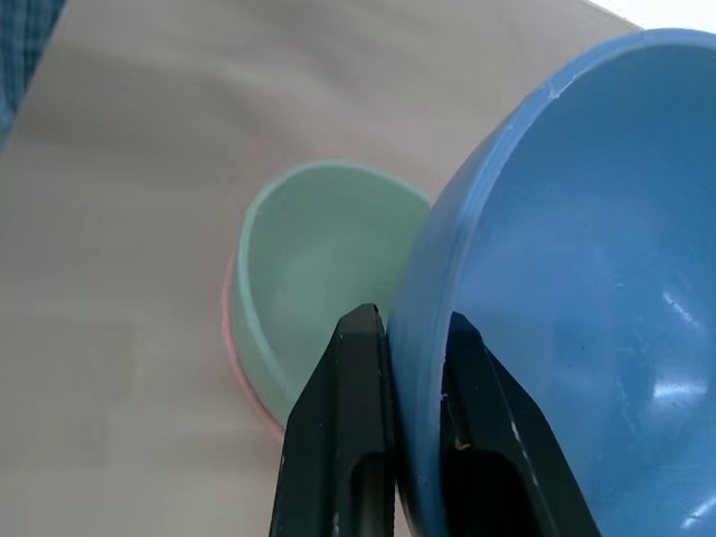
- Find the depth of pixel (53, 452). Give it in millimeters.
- approximately 161 mm
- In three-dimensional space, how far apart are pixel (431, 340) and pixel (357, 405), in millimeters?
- approximately 14 mm
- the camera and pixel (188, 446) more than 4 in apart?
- yes
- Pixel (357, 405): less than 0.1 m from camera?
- yes
